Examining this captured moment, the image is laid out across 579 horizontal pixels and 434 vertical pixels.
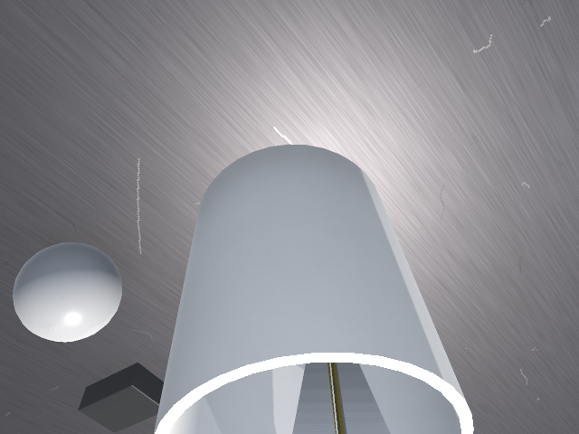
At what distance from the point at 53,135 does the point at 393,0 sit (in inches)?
5.08

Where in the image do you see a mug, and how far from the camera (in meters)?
(298,299), 0.105 meters

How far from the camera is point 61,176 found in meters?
0.176

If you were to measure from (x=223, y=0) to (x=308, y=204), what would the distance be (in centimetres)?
7.1

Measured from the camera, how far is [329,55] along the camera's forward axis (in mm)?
155

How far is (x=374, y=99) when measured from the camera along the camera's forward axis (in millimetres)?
165

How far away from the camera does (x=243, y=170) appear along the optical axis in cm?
16.5

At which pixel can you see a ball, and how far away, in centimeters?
(67,292), 16.5 centimeters

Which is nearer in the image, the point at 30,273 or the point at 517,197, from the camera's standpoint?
the point at 30,273

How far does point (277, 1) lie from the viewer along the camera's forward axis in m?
0.145

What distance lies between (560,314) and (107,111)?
24.0 centimetres

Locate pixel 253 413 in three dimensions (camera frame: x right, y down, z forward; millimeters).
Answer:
(-13, 70, 161)

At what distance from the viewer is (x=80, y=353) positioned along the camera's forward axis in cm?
23.4

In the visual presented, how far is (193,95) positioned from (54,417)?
0.218 metres

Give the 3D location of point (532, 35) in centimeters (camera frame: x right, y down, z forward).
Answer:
(8.4, -6.3, 15.6)

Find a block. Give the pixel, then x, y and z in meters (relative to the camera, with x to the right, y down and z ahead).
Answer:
[123,398], at (-0.086, 0.094, 0.234)

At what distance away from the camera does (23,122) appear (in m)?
0.163

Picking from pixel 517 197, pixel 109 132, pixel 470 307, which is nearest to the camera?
pixel 109 132

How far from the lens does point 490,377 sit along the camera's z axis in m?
0.266

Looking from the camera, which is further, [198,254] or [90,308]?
[90,308]
